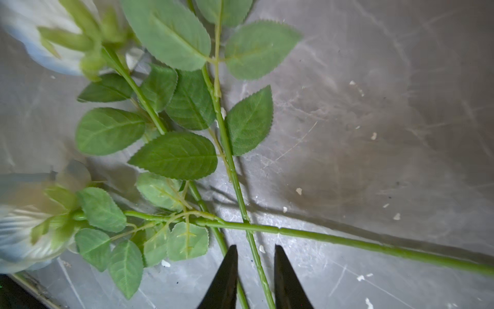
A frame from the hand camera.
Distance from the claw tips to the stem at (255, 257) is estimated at 5.3 cm.
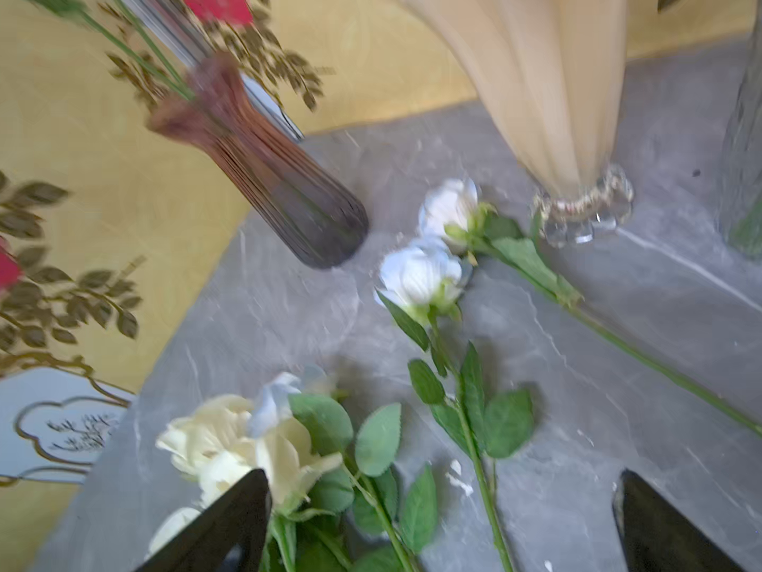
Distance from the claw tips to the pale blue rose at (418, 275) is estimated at 21.8 cm.
